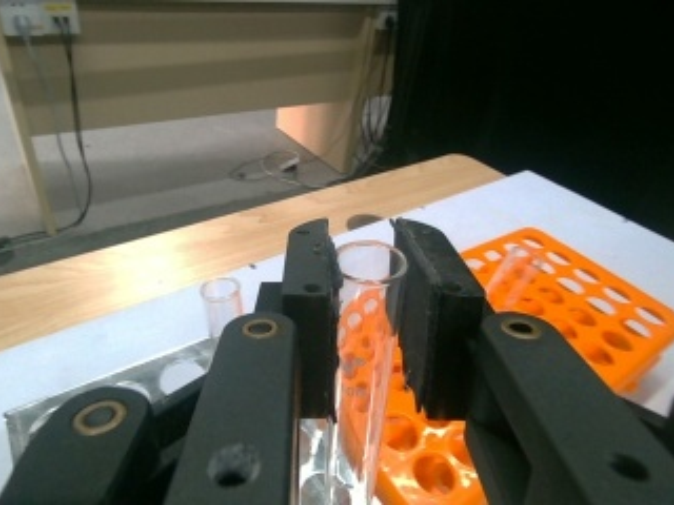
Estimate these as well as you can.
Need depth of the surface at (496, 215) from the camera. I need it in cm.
Its depth is about 48.3 centimeters.
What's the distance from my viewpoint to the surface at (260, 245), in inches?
Roughly 16.5 inches from the viewpoint.
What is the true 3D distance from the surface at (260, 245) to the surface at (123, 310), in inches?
Straight line: 5.7 inches.
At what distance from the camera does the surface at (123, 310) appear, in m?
I'd say 0.305 meters.
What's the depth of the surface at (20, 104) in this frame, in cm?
That's 117.7 centimeters.
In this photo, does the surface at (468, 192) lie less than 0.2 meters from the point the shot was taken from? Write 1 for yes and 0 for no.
0
